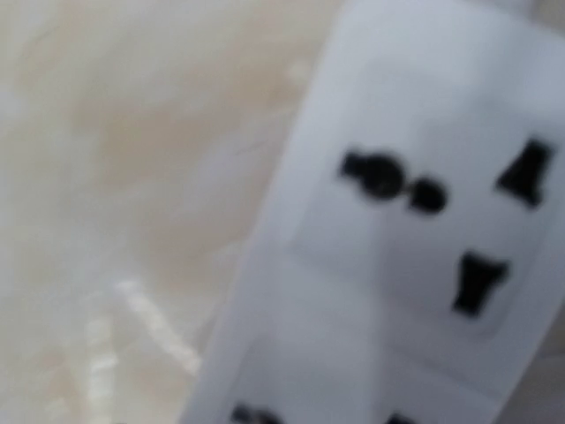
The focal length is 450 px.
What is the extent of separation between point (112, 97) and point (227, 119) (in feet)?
0.116

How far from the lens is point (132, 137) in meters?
0.115

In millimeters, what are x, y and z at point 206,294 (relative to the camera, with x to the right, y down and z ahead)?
(-18, 21, 112)

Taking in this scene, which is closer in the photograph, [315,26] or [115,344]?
[315,26]

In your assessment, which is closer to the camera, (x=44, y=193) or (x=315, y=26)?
(x=315, y=26)

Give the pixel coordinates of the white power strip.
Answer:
(397, 221)

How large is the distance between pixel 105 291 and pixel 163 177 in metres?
0.038

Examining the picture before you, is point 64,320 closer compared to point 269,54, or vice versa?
point 269,54

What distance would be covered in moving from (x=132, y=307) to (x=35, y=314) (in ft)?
0.130

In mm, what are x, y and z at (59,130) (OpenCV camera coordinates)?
(-64, -24, 123)

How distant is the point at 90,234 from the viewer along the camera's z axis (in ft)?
0.399

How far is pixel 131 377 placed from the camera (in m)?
0.121

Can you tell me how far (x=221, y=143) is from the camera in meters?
0.108

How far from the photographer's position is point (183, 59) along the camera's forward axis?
4.30 inches

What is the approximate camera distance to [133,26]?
0.113m

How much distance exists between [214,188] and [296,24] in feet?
0.143

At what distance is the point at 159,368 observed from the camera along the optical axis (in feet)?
0.387

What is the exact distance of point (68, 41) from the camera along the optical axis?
0.120m
